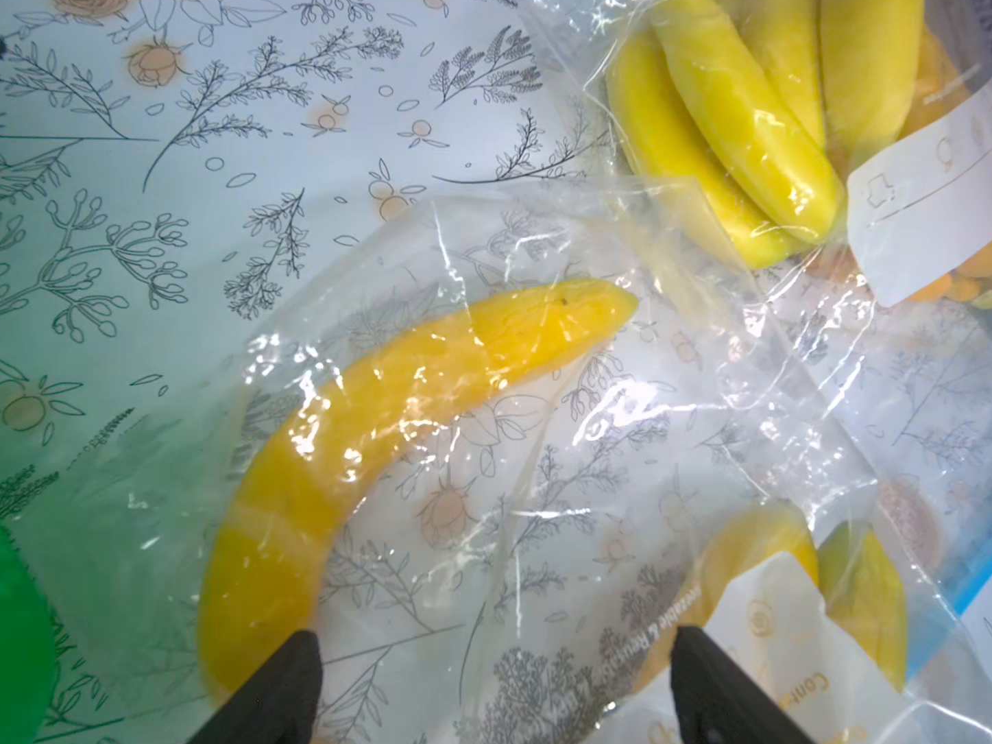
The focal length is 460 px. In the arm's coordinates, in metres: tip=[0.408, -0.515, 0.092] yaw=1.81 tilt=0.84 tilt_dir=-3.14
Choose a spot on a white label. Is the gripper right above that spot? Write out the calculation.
White label: at (946, 187)
Spot straight below the gripper: (439, 616)
Offset right in the picture ≈ 0.174 m
Offset up in the picture ≈ 0.140 m
Picture right, in the arm's axes = (cos(yaw), sin(yaw)) = (cos(1.81), sin(1.81)) = (-0.237, 0.972)
Picture up, in the arm's axes = (-sin(yaw), cos(yaw)) = (-0.972, -0.237)
Move = offset right × picture right + offset up × picture up = 0.174 × (-0.237, 0.972) + 0.140 × (-0.972, -0.237) = (-0.177, 0.136) m
Target = tip + move = (0.408, -0.515) + (-0.177, 0.136) = (0.231, -0.379) m
Length of the move = √((-0.177)² + 0.136²) = 0.223 m
Lined up (within 0.02 m)? 0.223 ≥ 0.02, so no
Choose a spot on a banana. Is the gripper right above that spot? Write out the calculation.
Banana: at (754, 132)
Spot straight below the gripper: (439, 616)
Offset right in the picture ≈ 0.101 m
Offset up in the picture ≈ 0.157 m
Picture right, in the arm's axes = (cos(yaw), sin(yaw)) = (cos(1.81), sin(1.81)) = (-0.237, 0.972)
Picture up, in the arm's axes = (-sin(yaw), cos(yaw)) = (-0.972, -0.237)
Move = offset right × picture right + offset up × picture up = 0.101 × (-0.237, 0.972) + 0.157 × (-0.972, -0.237) = (-0.177, 0.061) m
Target = tip + move = (0.408, -0.515) + (-0.177, 0.061) = (0.231, -0.454) m
Length of the move = √((-0.177)² + 0.061²) = 0.187 m
Lined up (within 0.02 m)? 0.187 ≥ 0.02, so no
